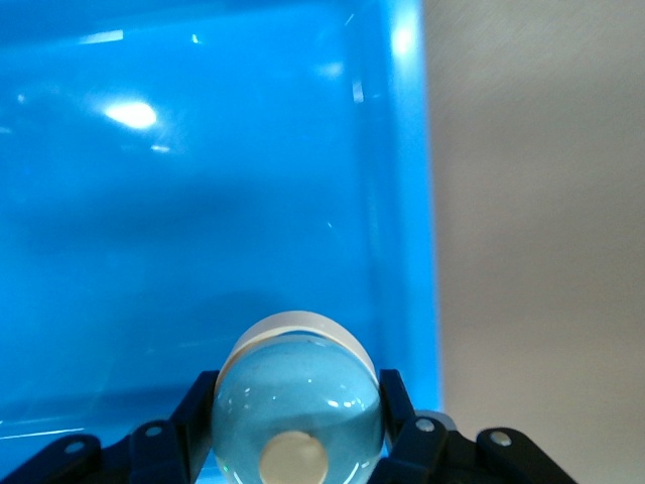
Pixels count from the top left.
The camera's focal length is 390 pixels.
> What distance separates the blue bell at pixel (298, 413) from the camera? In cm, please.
Estimated at 11.6 cm.
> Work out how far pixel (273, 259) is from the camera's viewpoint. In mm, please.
Around 211 mm.
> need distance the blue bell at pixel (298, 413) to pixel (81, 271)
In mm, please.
It comes to 164 mm.
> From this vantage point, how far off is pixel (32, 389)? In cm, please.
Approximately 23.6 cm.
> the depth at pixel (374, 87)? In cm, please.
17.2 cm or so.
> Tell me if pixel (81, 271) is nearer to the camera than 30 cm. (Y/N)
Y
